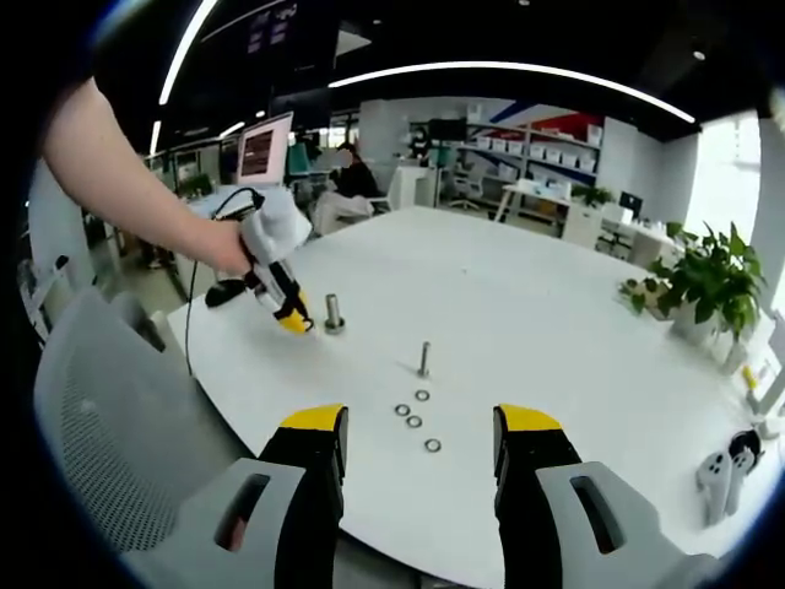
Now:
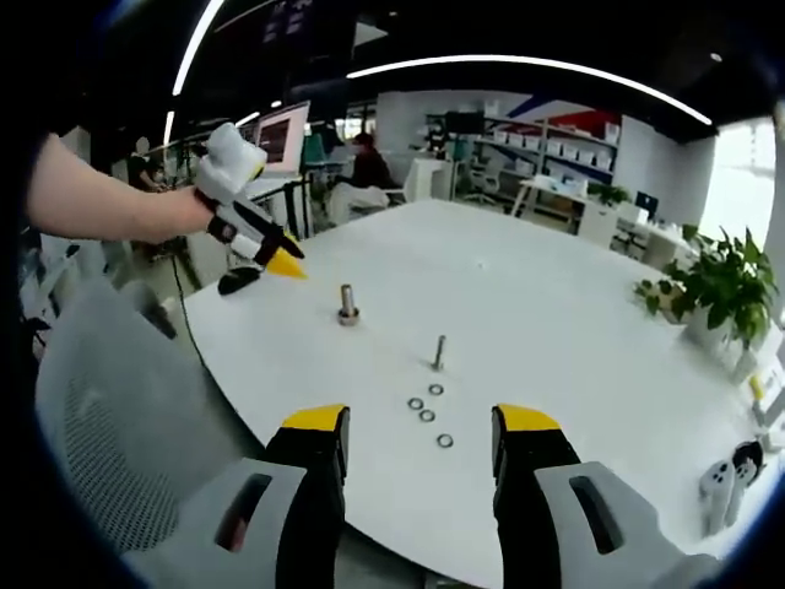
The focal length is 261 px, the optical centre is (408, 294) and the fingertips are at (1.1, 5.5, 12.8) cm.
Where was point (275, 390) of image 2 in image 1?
[264, 400]
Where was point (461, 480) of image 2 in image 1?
[452, 484]
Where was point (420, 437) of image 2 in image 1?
[408, 443]
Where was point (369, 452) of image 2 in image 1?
[358, 458]
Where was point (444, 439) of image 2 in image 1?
[432, 444]
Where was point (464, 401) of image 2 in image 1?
[451, 406]
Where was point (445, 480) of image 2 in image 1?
[436, 484]
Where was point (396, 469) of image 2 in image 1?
[387, 474]
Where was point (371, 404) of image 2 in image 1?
[359, 411]
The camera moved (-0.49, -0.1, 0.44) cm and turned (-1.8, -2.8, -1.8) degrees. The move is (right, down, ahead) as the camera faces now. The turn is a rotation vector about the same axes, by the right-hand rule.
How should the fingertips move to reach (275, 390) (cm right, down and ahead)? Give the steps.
Same point in image 1: (264, 400)
Lens distortion: too large to triangulate
Depth by eye ≈ 29.8 cm
Right of the camera ≈ -17.8 cm
Down from the camera ≈ 12.9 cm
From the fingertips = (right, down, depth) - fingertips = (-17.8, 12.9, 29.8) - (1.1, 5.5, 12.8) = (-18.9, 7.4, 17.0) cm
Would the fingertips close on that exact spot? no
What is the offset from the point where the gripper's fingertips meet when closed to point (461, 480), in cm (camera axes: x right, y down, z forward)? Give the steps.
Same point in image 1: (452, 484)
Lens distortion: too large to triangulate
Depth by eye ≈ 21.7 cm
Right of the camera ≈ 5.5 cm
Down from the camera ≈ 19.5 cm
From the fingertips = (right, down, depth) - fingertips = (5.5, 19.5, 21.7) - (1.1, 5.5, 12.8) = (4.4, 14.0, 8.9) cm
Would the fingertips close on that exact spot? no
